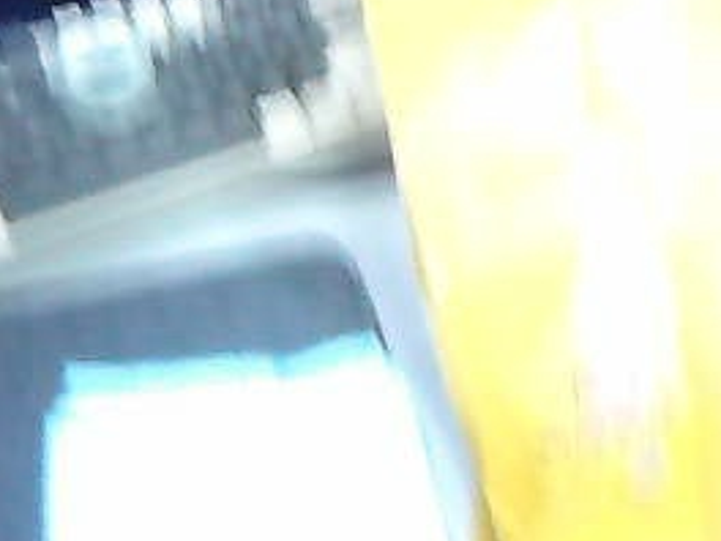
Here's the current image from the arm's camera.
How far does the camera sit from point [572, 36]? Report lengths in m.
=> roughly 0.296 m
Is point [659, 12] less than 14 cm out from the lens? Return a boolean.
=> false
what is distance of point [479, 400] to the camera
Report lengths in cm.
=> roughly 38.2 cm
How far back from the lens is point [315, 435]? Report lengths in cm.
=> roughly 41.9 cm
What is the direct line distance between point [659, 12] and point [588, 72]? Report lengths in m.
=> roughly 0.024 m
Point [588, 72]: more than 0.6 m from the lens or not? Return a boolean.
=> false
